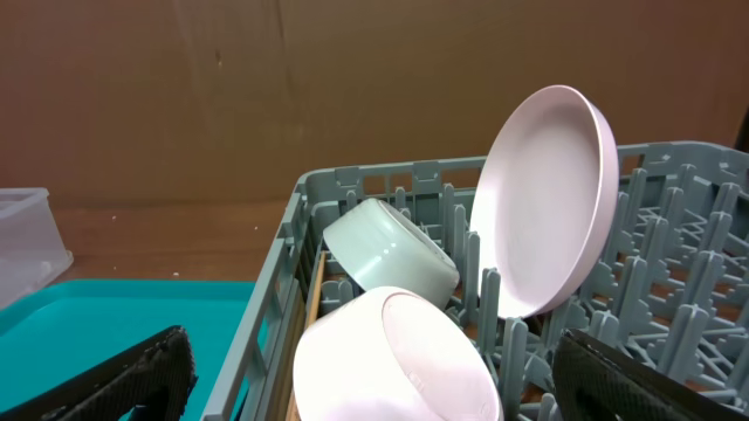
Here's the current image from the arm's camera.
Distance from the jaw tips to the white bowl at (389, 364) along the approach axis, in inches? Approx. 2 in
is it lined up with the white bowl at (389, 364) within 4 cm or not No
